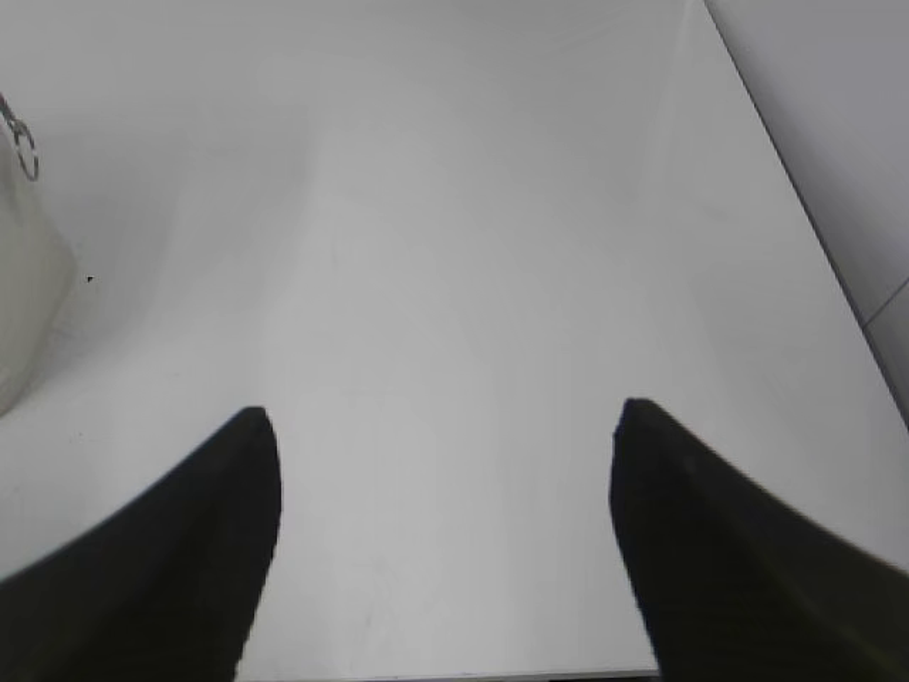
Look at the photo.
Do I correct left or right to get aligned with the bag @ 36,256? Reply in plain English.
The bag @ 36,256? left.
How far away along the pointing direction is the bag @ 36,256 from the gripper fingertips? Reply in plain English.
Approx. 25.9 centimetres.
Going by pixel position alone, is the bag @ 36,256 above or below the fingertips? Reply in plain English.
In the photo, the bag @ 36,256 is above the fingertips.
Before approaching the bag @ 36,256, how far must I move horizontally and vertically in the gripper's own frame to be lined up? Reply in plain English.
It's 21.5 centimetres left and 5.3 centimetres down in the gripper's frame.
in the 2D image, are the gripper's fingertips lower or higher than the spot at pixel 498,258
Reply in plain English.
The gripper's fingertips are lower in the 2D image.
